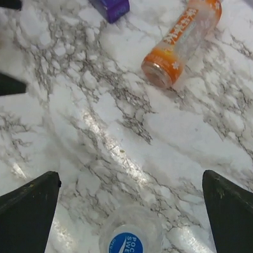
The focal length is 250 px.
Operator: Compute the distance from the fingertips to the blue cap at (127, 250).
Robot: 64 mm
